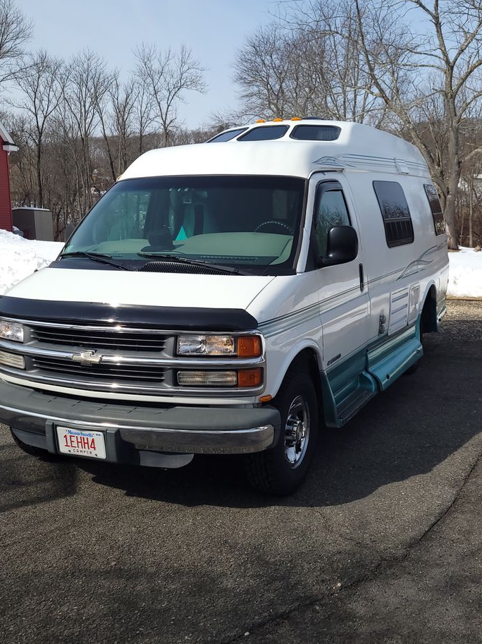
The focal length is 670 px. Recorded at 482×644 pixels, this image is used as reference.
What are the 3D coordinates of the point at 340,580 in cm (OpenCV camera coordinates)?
(51, 130, 343)

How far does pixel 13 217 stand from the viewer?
36.6m

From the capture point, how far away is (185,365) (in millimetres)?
3834

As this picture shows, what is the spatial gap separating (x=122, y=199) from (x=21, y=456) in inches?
83.9

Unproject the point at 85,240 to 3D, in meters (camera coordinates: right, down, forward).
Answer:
(-1.18, -0.62, 5.13)

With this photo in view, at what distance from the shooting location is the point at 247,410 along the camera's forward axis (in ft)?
12.7

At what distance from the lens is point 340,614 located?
314 cm

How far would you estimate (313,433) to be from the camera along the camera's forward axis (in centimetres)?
461

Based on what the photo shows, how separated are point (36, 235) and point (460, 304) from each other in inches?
1112

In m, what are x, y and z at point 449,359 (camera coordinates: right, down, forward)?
(2.66, 0.48, 8.55)

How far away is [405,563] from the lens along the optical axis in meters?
3.60

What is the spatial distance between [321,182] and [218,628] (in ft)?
10.4

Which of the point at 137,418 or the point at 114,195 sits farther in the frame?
the point at 114,195

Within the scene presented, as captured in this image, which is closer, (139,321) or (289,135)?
(139,321)

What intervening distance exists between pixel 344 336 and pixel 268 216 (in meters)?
1.11

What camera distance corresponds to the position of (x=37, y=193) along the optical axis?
6231cm

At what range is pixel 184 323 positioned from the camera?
377 centimetres

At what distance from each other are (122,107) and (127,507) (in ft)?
197

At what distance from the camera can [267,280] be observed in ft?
13.7

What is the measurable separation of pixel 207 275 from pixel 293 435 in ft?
3.89

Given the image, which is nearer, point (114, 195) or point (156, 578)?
point (156, 578)

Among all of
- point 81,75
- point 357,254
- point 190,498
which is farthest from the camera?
point 81,75

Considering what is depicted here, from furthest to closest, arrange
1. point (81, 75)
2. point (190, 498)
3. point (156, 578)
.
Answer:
point (81, 75), point (190, 498), point (156, 578)
